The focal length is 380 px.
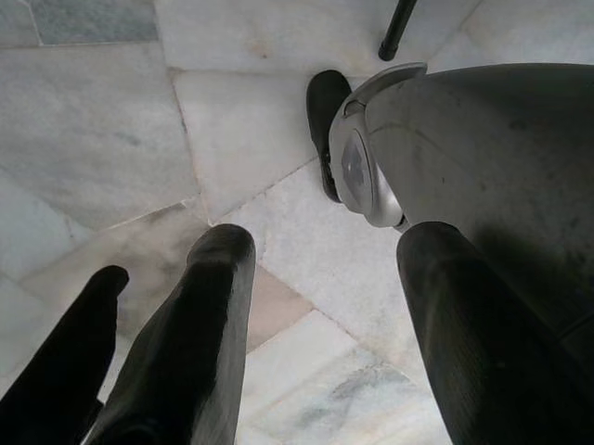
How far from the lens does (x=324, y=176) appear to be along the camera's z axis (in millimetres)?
555

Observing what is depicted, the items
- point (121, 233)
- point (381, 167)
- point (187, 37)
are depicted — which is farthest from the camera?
point (121, 233)

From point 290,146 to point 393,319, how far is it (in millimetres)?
350

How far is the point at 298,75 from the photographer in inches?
21.61

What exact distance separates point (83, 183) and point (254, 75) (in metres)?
0.328

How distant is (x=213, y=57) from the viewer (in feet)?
1.776

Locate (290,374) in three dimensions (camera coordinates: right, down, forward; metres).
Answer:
(-0.018, 0.285, 0.717)

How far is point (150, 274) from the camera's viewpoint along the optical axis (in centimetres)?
65.4

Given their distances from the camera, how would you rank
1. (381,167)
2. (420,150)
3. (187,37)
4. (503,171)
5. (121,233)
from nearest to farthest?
(503,171) → (420,150) → (381,167) → (187,37) → (121,233)

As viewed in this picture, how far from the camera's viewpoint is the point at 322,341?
68.8 centimetres

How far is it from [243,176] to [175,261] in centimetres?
19.6

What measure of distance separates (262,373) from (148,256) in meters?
0.308

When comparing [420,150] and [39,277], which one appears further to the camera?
[39,277]

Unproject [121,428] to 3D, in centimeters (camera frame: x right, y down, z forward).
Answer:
(-4.4, 5.0, 9.2)

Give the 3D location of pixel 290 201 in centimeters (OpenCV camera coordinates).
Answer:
(-1.7, -3.9, 60.5)

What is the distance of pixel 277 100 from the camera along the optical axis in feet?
1.835

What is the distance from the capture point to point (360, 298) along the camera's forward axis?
654 mm

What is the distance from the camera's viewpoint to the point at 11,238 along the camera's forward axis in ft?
2.095

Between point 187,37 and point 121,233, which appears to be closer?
point 187,37

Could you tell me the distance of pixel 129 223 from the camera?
0.624 metres

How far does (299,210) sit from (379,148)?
1.286 ft

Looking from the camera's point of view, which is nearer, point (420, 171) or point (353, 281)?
point (420, 171)

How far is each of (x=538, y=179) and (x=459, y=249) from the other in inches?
1.30
